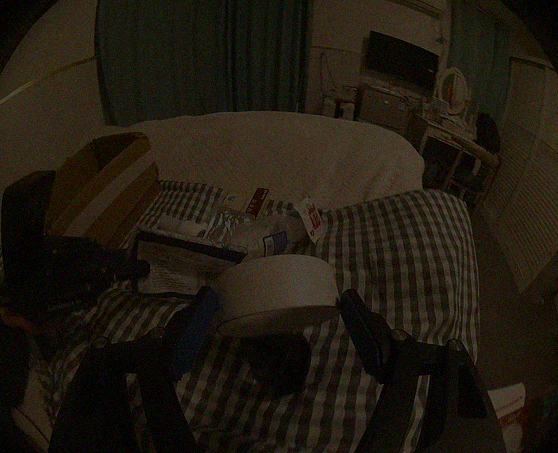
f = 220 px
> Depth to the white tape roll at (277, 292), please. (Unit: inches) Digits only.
4.0
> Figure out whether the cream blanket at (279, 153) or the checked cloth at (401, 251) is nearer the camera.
checked cloth
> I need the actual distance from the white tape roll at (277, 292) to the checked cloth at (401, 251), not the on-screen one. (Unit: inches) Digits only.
7.9
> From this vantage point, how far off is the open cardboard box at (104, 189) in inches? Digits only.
10.1
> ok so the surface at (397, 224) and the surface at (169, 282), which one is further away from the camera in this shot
surface at (397, 224)
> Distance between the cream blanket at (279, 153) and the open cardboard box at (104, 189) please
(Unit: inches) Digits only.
14.5
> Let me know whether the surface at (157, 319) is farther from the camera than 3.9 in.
Yes.
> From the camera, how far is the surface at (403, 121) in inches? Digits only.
57.4
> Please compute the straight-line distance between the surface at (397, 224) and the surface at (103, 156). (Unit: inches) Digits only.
25.2
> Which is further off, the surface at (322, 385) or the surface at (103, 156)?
surface at (103, 156)
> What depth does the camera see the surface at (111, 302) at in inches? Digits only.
8.1
